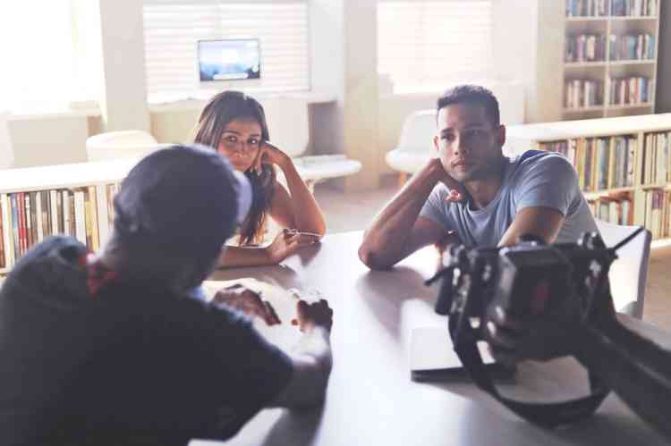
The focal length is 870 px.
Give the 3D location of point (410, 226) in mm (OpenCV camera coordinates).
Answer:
(213, 10, 2465)

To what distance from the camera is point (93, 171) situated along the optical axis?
12.5 ft

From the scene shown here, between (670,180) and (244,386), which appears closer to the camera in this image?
(244,386)

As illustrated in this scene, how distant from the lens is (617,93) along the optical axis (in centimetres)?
795

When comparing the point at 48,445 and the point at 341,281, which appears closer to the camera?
the point at 48,445

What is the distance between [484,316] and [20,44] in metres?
6.06

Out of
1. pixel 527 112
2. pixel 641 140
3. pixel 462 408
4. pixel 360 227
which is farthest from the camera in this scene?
pixel 527 112

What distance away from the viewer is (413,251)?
2443mm

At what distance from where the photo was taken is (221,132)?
8.93 ft

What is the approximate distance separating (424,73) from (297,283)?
6.27 metres

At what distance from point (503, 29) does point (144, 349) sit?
756cm

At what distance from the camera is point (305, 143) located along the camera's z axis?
6387mm

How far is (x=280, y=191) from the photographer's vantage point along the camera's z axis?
2.94 meters

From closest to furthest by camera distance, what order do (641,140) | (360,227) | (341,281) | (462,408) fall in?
(462,408) < (341,281) < (641,140) < (360,227)

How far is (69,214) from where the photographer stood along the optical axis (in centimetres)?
362

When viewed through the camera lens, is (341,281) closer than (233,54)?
Yes

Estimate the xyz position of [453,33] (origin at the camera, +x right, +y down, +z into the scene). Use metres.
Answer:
(1.12, -1.80, 8.24)

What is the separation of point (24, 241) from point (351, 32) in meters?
4.21

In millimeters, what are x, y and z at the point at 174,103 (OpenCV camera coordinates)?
(-1277, -948, 6852)

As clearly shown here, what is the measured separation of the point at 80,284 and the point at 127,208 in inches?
4.5

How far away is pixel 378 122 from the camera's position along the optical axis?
7.80 m

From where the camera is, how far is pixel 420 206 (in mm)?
2506

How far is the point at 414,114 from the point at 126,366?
5780mm
